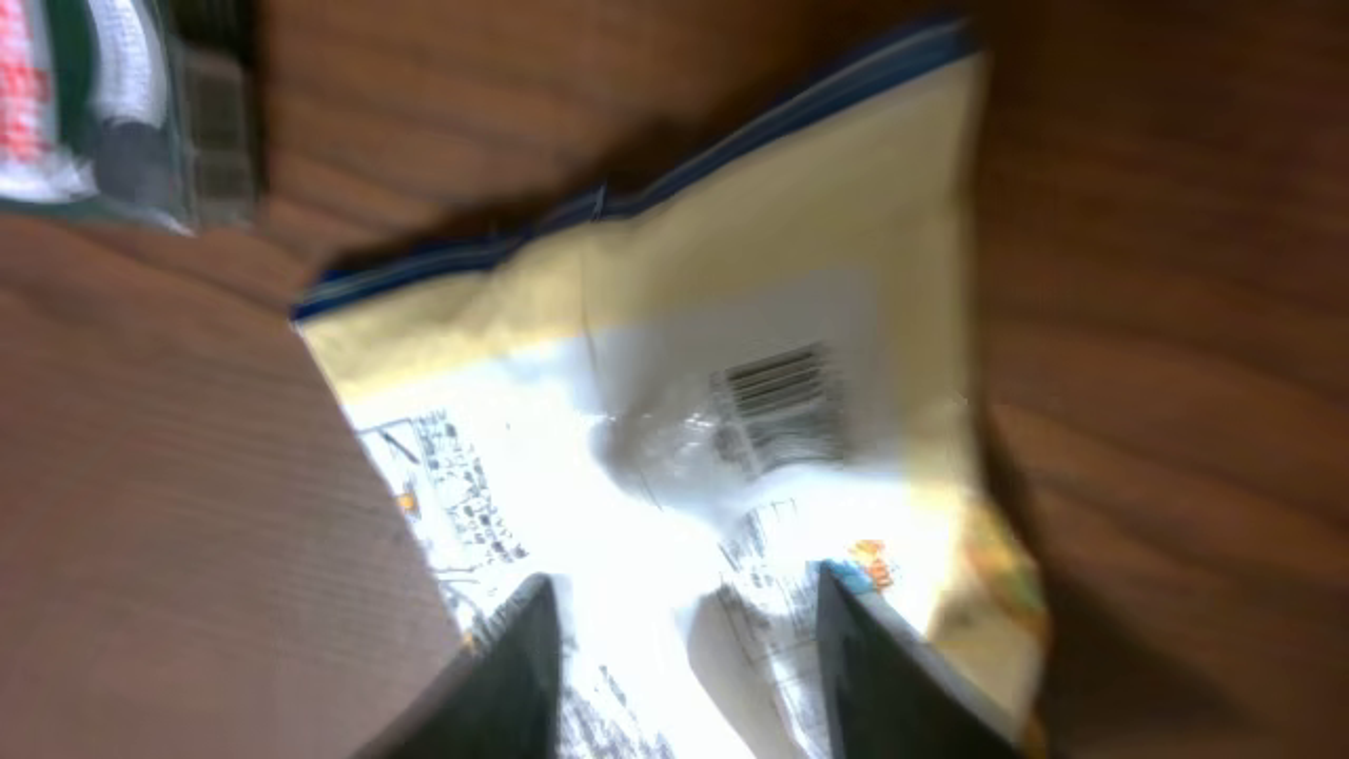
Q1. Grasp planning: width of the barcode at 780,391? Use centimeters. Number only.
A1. 2.1

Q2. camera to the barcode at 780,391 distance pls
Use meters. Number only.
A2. 0.135

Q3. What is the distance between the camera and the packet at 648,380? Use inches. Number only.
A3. 5.4

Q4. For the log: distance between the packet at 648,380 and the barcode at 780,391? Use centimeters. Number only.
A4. 2.6

